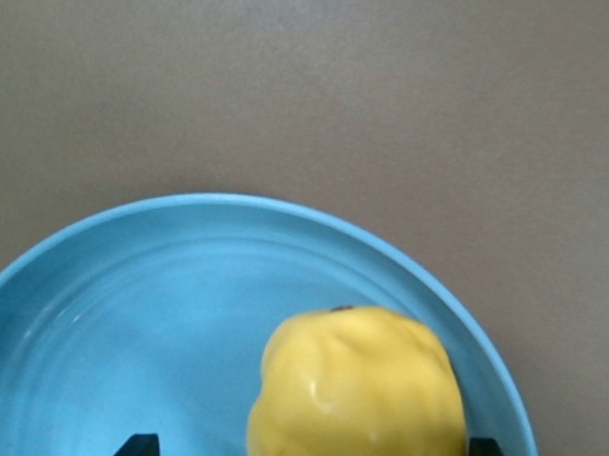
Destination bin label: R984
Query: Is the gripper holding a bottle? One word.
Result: No
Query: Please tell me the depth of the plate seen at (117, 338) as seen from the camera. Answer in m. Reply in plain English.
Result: From the viewpoint of this photo, the plate seen at (117, 338) is 0.180 metres away.
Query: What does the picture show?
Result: A lumpy, shiny item sits on a round plate on a plain brown surface, with two dark gripper tips at the bottom edge.
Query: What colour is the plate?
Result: Light blue
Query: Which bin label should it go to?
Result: It should go to the bin labelled R984.
